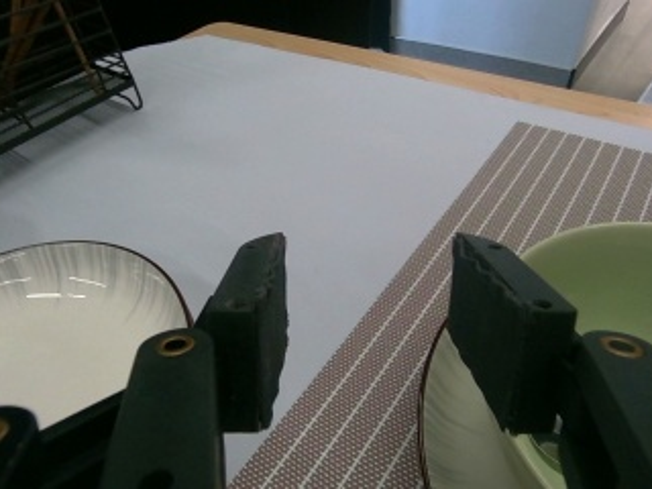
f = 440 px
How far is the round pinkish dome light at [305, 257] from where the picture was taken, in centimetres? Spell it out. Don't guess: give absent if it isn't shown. absent
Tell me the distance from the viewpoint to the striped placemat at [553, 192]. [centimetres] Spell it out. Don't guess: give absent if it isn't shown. twenty-eight centimetres
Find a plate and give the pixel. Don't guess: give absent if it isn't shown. [441, 406]
